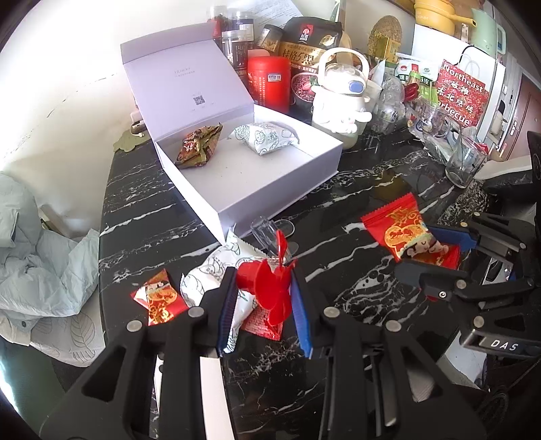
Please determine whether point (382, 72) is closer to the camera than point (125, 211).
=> No.
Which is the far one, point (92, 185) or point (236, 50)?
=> Point (92, 185).
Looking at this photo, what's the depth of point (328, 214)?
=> Approximately 27.5 cm.
